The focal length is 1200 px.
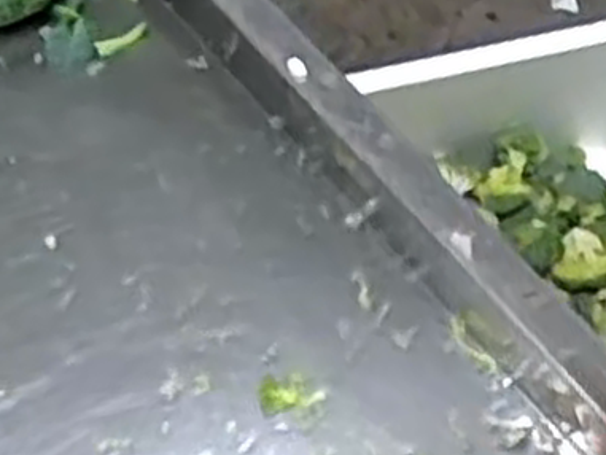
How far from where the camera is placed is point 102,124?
20.74 inches

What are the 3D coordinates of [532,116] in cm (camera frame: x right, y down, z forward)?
(23.1, -11.2, 122.3)

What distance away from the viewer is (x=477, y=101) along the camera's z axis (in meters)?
1.19

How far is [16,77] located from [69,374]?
0.481 ft

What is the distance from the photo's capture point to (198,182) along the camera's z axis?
1.689ft

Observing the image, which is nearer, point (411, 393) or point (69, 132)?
point (411, 393)

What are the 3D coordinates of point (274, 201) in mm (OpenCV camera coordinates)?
(-12, -11, 513)

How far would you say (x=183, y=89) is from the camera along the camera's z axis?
537mm

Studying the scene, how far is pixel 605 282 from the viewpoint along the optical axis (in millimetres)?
1225

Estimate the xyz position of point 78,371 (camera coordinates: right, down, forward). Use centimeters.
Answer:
(-8.8, 5.7, 47.5)

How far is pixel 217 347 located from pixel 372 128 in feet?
0.35

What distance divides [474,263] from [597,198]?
0.86m

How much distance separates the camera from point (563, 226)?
125.8 centimetres

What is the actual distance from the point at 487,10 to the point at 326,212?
1060 mm

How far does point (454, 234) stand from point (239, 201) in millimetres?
96

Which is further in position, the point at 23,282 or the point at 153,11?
the point at 153,11

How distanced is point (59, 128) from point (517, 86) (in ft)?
2.40

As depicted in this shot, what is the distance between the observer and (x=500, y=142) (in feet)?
4.14

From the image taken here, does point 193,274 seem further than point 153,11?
No

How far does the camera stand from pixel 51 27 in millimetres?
539

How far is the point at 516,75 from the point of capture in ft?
3.82
